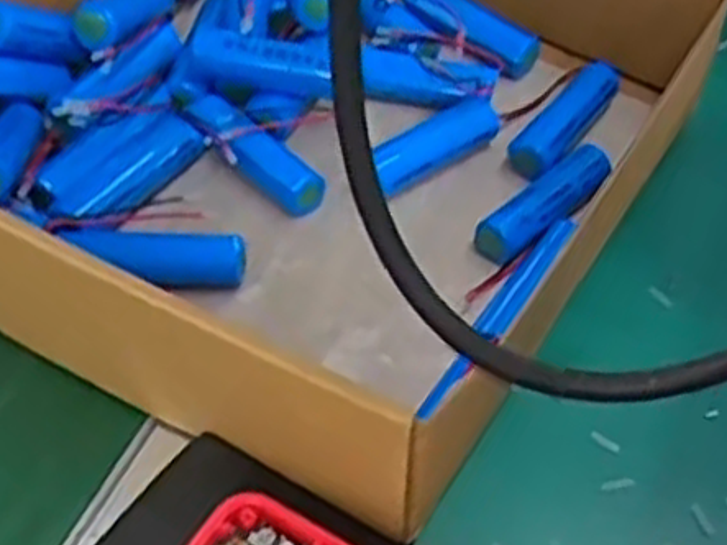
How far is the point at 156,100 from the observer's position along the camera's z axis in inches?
13.54

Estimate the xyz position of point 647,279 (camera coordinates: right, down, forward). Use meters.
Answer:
(0.087, 0.002, 0.321)

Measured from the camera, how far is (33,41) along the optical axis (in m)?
0.336

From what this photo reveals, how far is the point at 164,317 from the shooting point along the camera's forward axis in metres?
0.235

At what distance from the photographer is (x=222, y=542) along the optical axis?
238mm

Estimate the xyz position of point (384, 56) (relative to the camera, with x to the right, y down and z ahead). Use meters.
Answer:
(0.008, -0.070, 0.357)

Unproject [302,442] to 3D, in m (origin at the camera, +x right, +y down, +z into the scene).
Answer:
(-0.013, 0.038, 0.242)

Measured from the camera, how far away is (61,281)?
9.81 inches

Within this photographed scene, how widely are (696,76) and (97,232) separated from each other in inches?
7.38

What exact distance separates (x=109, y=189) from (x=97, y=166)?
0.010 metres

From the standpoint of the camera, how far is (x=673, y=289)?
318 mm

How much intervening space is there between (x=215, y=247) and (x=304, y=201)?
0.035 metres

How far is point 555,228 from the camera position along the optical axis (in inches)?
12.20

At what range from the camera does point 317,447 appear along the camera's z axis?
0.240 m

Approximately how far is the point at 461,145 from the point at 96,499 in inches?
5.81

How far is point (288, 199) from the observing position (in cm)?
31.8
